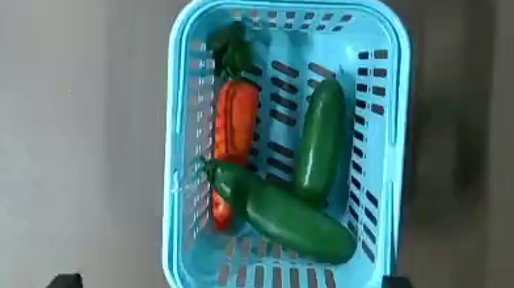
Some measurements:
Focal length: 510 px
Question: For my lab report, what is the width of the green vegetable at 272,208 in centimeters?
Answer: 5.1 cm.

Question: Depth to the basket at 310,36, please. Answer in centimeters.
Answer: 56.6 cm.

Question: What's the distance to the green vegetable at 272,208 from the camera position in centimeters?
Answer: 50.9 cm.

Question: The green vegetable at 272,208 length in centimeters?
Answer: 17.3 cm.

